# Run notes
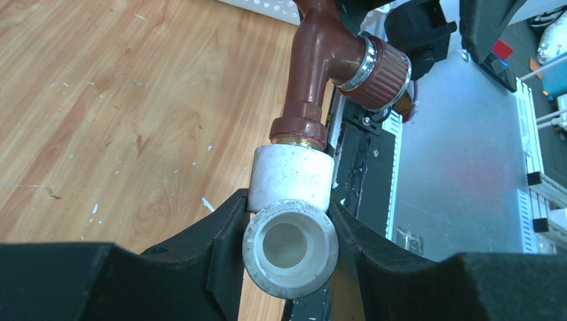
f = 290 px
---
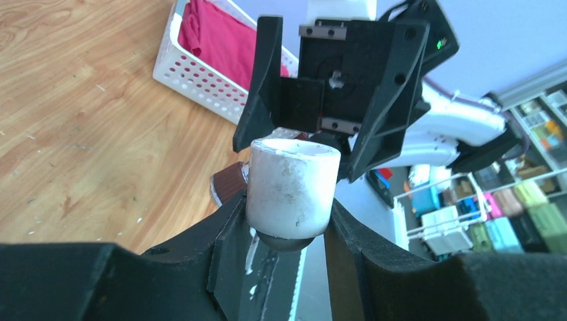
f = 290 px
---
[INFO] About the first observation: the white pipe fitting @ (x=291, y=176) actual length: 0.06 m
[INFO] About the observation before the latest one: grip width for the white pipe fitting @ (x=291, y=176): 0.03 m
